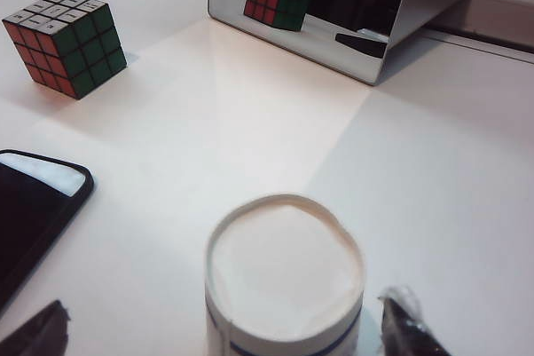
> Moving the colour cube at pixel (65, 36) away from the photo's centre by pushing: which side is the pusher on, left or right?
Right
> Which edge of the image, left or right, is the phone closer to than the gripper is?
Left
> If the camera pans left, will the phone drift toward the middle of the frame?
Yes
